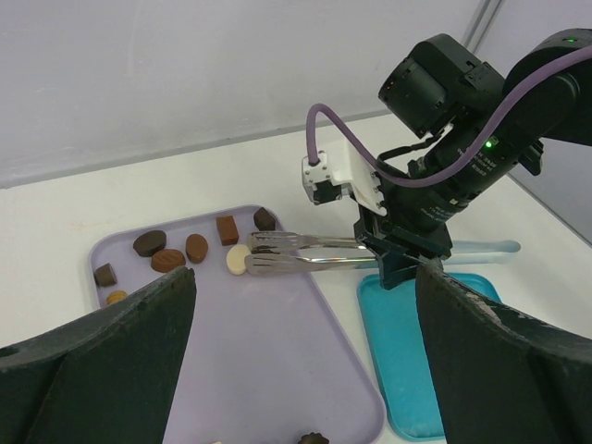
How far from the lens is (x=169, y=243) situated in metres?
0.47

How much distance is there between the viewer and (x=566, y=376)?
0.06 metres

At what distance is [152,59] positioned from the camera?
497 millimetres

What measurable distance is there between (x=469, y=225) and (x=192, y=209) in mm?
399

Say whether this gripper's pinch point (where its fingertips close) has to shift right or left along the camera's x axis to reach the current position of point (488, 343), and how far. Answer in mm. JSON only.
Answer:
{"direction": "right", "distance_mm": 40}

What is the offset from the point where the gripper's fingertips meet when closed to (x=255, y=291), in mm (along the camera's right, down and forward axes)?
(-47, 58, 296)

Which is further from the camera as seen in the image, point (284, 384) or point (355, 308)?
point (355, 308)

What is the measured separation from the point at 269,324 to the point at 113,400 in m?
0.34

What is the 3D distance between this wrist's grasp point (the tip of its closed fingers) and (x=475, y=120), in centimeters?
22.6

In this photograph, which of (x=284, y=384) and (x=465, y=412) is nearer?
(x=465, y=412)

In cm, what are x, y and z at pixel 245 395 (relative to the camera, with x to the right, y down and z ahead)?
(-4.6, 16.1, 37.0)

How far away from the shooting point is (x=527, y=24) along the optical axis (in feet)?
2.25

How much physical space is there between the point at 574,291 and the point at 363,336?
0.33 meters

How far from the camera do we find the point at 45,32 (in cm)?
42.1

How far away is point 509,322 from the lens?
88 millimetres

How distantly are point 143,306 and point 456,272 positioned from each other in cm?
48.6

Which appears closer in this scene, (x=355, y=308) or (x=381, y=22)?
(x=355, y=308)

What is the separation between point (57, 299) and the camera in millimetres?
402

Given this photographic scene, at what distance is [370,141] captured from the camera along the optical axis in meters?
0.69

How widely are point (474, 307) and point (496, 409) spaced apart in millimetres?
24

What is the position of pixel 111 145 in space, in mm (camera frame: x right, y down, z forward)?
(-250, -104, 550)

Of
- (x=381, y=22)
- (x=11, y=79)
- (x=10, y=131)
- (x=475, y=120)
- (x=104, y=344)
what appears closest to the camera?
(x=104, y=344)

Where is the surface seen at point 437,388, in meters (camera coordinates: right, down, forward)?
(0.044, 0.051, 0.121)

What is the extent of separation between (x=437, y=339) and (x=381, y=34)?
2.106ft

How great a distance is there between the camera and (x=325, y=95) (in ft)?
2.25

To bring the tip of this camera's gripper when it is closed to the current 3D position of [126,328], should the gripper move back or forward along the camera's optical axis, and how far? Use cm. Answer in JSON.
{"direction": "back", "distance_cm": 5.7}

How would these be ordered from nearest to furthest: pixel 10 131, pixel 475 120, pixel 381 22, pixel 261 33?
pixel 475 120 < pixel 10 131 < pixel 261 33 < pixel 381 22
